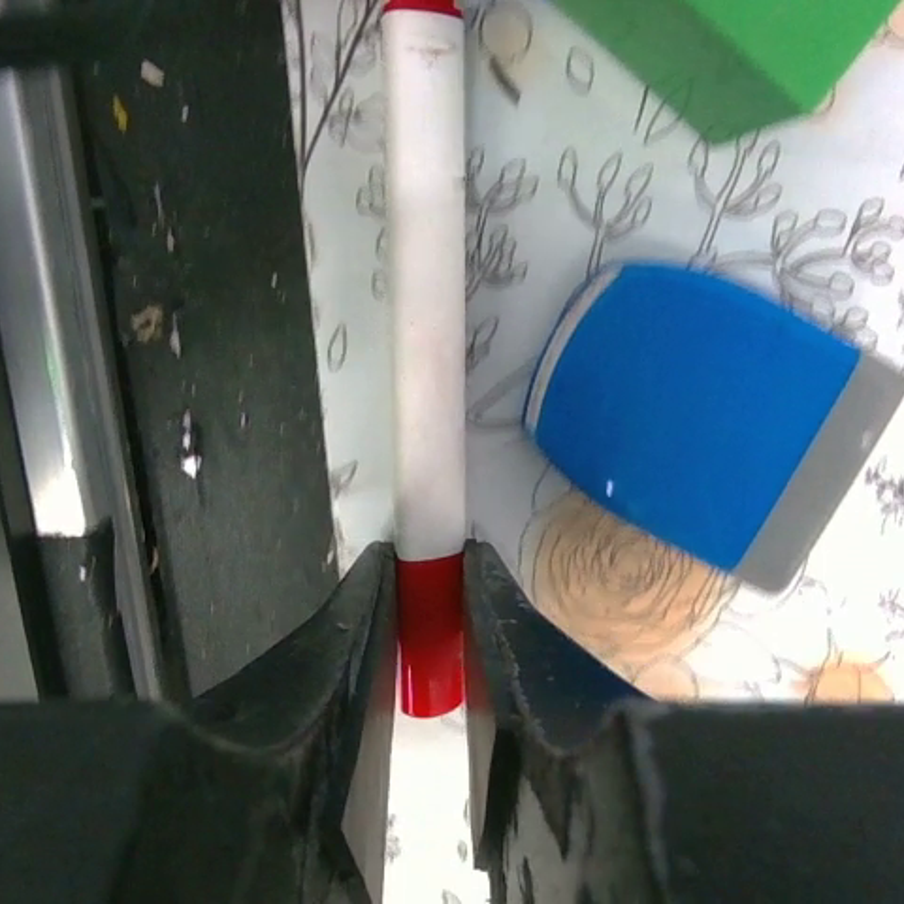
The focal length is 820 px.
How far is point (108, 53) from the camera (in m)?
0.14
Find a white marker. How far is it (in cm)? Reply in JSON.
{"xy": [424, 283], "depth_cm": 12.4}
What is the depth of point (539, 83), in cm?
13.5
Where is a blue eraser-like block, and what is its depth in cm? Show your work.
Pixel: (710, 443)
Opposite edges: (556, 327), (846, 492)
Size in the image = √((846 − 556)² + (492 − 327)²) = 334 px
True size ≈ 5.4 cm
Distance from the camera = focal length × true size / size in the image = 820 × 5.4 / 334 = 13.3 cm
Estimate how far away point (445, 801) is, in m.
0.16
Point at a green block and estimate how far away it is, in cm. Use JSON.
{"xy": [720, 57], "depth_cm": 11.0}
